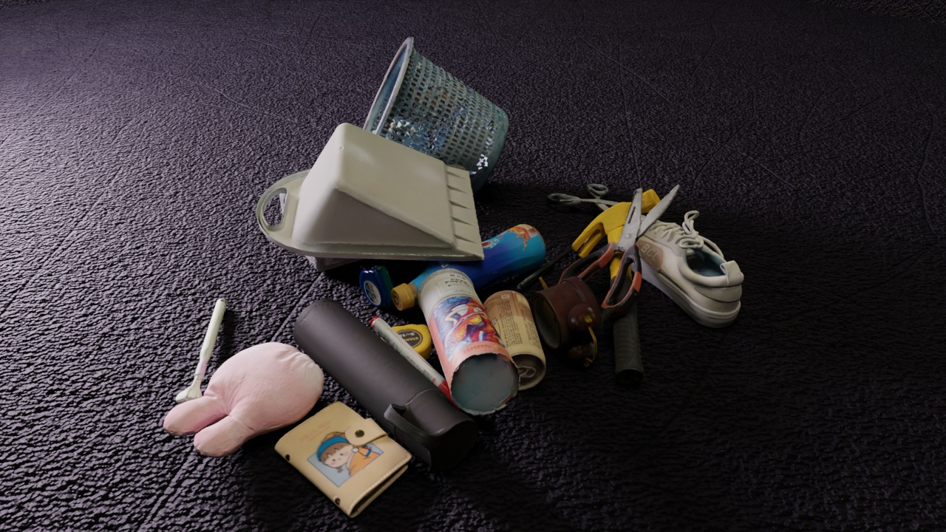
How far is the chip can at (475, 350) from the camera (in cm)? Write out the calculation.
Edge pixels: (443, 269), (493, 413)
Physical size across the view ≈ 16.4 cm
Size in the image = √((493 - 443)² + (413 - 269)²) = 152 px
Focal length ≈ 680 px
Depth = focal length × physical size / size in the image = 680 × 16.4 / 152 = 73.4 cm
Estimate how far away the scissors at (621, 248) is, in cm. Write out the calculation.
Edge pixels: (651, 191), (602, 315)
Physical size across the view ≈ 16.8 cm
Size in the image = √((651 - 602)² + (315 - 191)²) = 133 px
Depth = focal length × physical size / size in the image = 680 × 16.8 / 133 = 85.9 cm
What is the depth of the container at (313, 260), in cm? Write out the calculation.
Edge pixels: (279, 194), (351, 262)
Physical size across the view ≈ 14.1 cm
Size in the image = √((351 - 279)² + (262 - 194)²) = 99 px
Depth = focal length × physical size / size in the image = 680 × 14.1 / 99 = 96.8 cm
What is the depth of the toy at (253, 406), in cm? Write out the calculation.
Edge pixels: (196, 450), (304, 353)
Physical size across the view ≈ 14.9 cm
Size in the image = √((304 - 196)² + (450 - 353)²) = 145 px
Depth = focal length × physical size / size in the image = 680 × 14.9 / 145 = 69.9 cm
